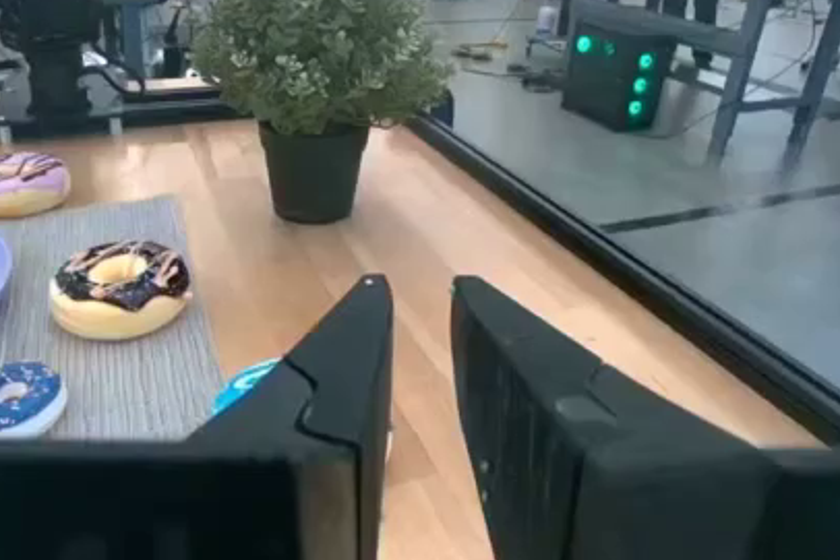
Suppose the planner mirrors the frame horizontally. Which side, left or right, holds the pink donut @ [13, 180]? right
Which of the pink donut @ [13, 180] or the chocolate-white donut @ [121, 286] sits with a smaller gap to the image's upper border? the pink donut
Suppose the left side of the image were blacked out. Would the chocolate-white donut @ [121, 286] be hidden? yes
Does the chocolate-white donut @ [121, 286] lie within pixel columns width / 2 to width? no
